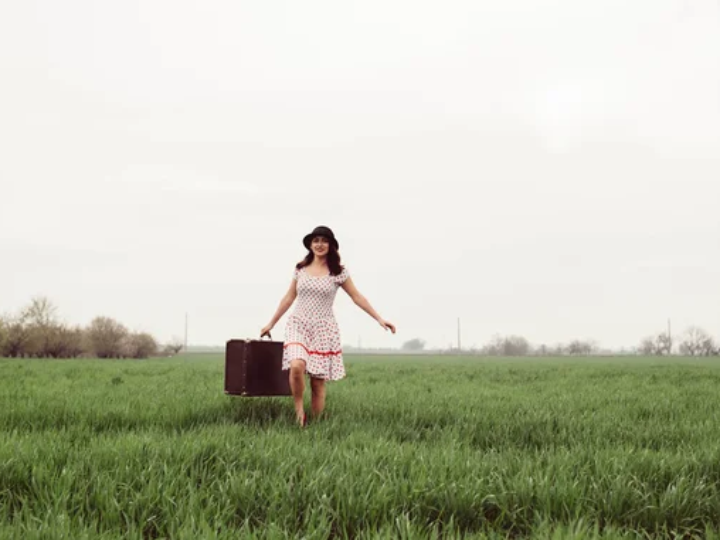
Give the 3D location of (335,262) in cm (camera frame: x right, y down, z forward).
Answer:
(-30, -8, 645)

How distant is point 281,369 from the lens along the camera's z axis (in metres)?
6.33

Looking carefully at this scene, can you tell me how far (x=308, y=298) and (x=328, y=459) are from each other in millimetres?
2715

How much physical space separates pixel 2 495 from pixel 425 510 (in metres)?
2.57

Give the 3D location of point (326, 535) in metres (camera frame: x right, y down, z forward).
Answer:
(-0.17, 1.32, 2.63)

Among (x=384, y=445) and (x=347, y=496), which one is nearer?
(x=347, y=496)

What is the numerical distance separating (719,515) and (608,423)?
2871 mm

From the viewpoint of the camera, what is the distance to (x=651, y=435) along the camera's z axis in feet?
17.2

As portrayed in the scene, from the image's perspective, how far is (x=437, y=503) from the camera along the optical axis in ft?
10.4

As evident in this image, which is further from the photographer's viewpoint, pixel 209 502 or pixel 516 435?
pixel 516 435

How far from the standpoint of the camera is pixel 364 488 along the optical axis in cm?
322

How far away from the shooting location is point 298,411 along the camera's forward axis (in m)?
5.84

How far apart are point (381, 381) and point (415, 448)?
8248mm

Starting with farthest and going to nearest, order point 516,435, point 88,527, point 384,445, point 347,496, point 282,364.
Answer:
point 282,364 → point 516,435 → point 384,445 → point 347,496 → point 88,527

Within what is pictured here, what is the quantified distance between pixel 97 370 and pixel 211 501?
12.9 metres

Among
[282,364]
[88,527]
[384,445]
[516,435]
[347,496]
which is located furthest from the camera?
[282,364]

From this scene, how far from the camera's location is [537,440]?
5.12 metres

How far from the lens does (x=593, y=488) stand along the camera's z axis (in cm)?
340

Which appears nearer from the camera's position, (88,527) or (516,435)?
(88,527)

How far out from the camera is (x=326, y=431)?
5.18m

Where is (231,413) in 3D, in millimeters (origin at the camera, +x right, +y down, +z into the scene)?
(-1558, 1740, 6392)

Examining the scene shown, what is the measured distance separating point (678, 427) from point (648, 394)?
4305 mm

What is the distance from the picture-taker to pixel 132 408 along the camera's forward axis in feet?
20.3
